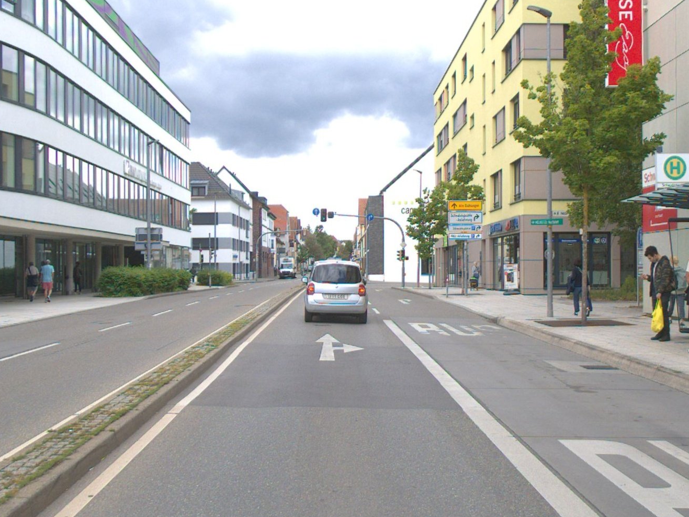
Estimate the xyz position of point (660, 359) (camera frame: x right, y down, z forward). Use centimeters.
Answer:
(471, 143, 1251)

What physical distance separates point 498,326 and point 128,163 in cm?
3837

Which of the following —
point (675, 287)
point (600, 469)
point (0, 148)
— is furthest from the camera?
point (0, 148)

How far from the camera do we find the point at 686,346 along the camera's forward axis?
14.1m

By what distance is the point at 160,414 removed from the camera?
8523 millimetres

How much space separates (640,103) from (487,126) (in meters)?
29.7

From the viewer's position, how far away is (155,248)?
47.0 meters

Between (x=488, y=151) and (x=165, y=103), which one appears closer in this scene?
(x=488, y=151)

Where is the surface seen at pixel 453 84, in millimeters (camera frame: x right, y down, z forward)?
(8101, -12344, 62844)

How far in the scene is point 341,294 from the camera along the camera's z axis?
69.5ft

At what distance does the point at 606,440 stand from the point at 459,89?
175 ft

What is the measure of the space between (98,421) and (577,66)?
1629 cm

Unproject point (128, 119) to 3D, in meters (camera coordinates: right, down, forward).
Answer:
(-14.14, -8.67, 55.70)

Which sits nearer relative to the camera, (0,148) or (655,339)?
(655,339)

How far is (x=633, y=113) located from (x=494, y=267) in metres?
28.7

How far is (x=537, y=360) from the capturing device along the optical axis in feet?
45.1

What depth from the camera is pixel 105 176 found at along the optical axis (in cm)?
5073

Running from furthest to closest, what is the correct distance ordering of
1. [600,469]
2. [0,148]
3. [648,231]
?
[0,148]
[648,231]
[600,469]

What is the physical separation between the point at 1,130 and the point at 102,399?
30146 millimetres

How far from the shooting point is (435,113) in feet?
242

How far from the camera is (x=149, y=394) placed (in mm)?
8874

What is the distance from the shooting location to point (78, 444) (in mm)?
6501
